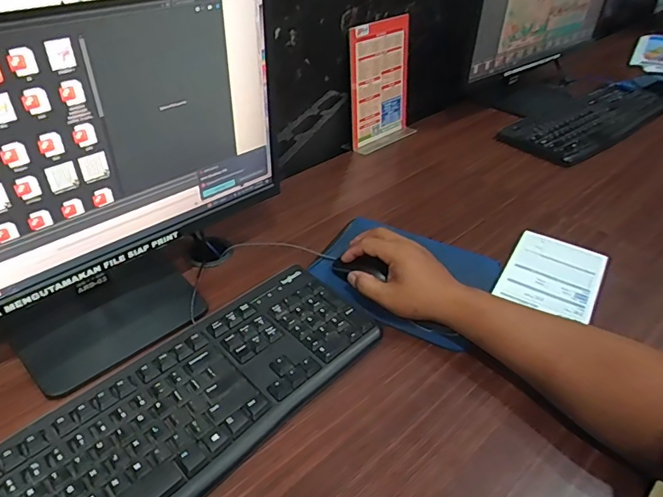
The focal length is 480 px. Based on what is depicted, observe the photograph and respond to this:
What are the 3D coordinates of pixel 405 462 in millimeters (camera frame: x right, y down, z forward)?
(65, 189, 431)

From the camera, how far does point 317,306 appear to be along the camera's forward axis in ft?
1.78

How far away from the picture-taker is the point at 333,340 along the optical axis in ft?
1.67

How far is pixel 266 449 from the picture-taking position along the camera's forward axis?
42.9 cm

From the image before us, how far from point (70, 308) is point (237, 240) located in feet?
0.76

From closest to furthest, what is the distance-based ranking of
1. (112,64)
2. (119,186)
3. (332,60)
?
(112,64), (119,186), (332,60)

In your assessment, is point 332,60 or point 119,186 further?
point 332,60

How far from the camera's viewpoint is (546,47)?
3.724 feet

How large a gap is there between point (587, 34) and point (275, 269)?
1.12 metres

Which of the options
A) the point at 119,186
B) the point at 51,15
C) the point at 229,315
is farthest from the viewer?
the point at 229,315

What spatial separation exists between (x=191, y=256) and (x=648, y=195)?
0.78 meters

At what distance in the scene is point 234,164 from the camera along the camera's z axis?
1.855 ft

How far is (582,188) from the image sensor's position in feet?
2.88

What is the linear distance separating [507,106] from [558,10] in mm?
246

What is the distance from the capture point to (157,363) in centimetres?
47.4

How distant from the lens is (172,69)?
45.5 centimetres

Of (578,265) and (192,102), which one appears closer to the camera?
(192,102)

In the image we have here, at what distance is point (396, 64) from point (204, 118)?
0.50 meters

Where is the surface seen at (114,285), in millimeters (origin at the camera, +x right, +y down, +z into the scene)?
(-262, 44, 565)

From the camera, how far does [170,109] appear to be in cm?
47.5

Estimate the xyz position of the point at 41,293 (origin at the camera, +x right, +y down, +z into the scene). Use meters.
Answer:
(-0.289, 0.045, 0.463)

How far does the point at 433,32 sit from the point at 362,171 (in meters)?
0.31

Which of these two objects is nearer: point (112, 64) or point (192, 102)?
point (112, 64)
